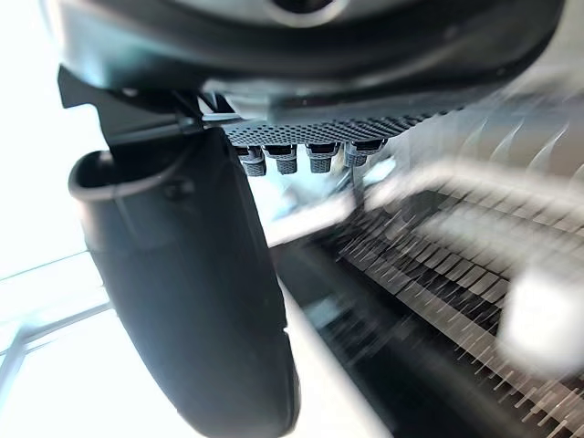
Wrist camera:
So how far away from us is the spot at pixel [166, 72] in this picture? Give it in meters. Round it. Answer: I'd say 0.05 meters.
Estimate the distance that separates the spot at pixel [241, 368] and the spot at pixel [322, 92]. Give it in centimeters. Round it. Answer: roughly 6 centimeters
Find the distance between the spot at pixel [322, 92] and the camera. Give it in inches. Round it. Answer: The spot at pixel [322, 92] sits about 2 inches away.
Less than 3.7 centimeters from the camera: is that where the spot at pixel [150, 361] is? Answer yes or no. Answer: no
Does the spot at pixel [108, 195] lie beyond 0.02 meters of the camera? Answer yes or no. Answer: yes
